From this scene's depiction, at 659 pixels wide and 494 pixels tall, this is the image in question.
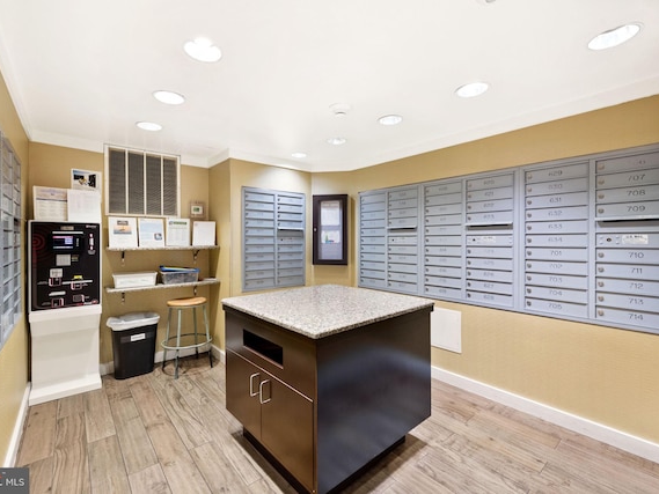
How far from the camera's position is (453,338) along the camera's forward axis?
3006 mm

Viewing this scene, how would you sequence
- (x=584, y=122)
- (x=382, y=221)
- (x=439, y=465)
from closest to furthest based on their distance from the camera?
(x=439, y=465), (x=584, y=122), (x=382, y=221)

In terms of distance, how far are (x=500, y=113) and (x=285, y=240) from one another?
2.50m

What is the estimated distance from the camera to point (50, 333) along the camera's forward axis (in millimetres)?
2626

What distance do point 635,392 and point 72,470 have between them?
3.56m

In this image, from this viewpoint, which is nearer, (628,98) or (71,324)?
(628,98)

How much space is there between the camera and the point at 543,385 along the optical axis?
8.07 feet

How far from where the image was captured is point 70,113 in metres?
2.40

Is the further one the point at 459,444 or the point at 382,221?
the point at 382,221

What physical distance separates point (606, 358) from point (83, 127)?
14.8 ft

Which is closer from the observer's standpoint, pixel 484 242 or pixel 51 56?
pixel 51 56

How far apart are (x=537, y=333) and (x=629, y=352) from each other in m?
0.51

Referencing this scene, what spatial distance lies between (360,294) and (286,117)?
155 centimetres

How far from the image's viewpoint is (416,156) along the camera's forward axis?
3295 millimetres

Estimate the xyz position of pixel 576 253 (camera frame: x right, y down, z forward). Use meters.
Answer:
(1.78, 0.05, 2.31)

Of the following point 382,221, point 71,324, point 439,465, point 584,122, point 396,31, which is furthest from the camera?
point 382,221

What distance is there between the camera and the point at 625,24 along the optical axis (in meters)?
1.52

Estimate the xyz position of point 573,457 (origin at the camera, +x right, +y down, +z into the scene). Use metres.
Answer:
(1.56, 1.35, 2.04)

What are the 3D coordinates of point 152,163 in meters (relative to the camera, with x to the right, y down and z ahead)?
(-1.97, -0.93, 3.38)

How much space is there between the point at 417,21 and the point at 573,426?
9.35 ft

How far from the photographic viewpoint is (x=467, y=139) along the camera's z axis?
2.88m

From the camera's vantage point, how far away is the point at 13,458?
1.83 metres

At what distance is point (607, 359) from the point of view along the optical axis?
86.2 inches
